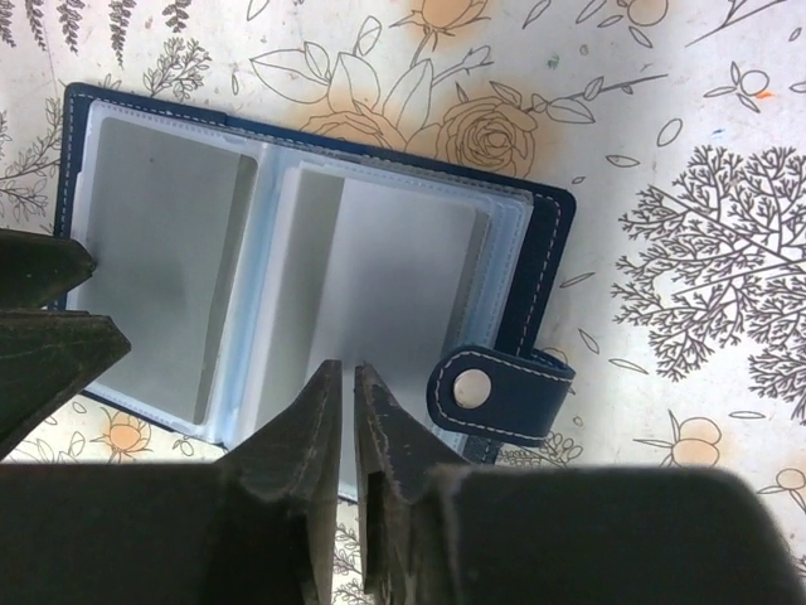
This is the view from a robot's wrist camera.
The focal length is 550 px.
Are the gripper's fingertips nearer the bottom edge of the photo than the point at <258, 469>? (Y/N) N
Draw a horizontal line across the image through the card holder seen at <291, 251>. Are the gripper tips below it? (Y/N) Y
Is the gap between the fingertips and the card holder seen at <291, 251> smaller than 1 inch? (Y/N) N
